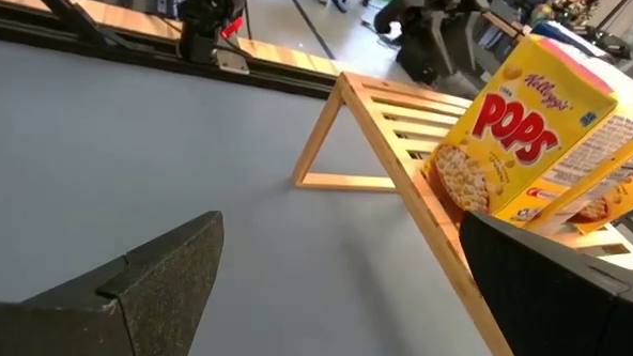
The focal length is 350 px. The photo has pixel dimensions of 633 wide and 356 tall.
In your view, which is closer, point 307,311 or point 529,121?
point 529,121

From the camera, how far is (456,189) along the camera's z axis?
244 millimetres

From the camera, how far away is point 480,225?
96 millimetres

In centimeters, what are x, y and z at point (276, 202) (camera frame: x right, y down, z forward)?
(-4.9, 3.0, 42.6)

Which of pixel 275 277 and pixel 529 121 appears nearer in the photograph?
pixel 529 121

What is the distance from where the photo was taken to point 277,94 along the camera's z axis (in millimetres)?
608

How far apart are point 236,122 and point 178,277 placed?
1.463 feet

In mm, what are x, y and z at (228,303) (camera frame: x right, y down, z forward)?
(-80, 113, 316)

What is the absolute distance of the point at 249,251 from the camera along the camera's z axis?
36.2 cm

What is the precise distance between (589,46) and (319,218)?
32.7cm

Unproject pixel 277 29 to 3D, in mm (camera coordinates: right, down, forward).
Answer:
(-306, -1163, 2676)

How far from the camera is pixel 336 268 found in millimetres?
391

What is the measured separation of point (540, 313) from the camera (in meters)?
0.075

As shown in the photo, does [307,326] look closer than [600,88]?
No

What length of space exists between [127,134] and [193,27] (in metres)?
0.203

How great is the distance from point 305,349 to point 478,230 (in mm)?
265

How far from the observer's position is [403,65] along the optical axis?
3.271 metres

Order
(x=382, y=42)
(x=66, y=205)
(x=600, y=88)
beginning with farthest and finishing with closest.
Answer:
(x=382, y=42), (x=66, y=205), (x=600, y=88)

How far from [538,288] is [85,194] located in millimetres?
375

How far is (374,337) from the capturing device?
1.149 ft

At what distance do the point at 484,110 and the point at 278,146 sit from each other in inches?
12.69

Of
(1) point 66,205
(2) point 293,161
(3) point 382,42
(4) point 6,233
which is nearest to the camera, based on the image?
(4) point 6,233

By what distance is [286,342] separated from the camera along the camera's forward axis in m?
0.312
